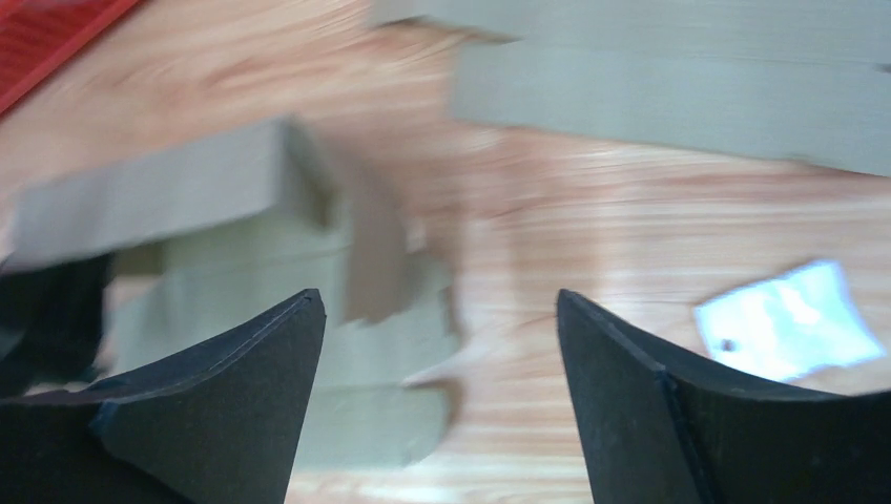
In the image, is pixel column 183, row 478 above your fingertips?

No.

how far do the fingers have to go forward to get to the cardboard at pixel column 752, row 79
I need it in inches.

To be level with the cardboard at pixel column 752, row 79, the gripper must still advance 5 inches.

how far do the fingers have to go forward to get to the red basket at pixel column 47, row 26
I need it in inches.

To be level with the red basket at pixel column 47, row 26, the gripper must still advance 9 inches.

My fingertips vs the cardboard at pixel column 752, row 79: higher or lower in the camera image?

In the camera image, the fingertips appear lower than the cardboard at pixel column 752, row 79.

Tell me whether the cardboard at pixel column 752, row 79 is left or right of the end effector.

The cardboard at pixel column 752, row 79 lies to the gripper's right.

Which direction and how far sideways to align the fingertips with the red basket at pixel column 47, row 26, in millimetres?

Laterally, the red basket at pixel column 47, row 26 lies away from the gripper tips by 268 millimetres to the left.

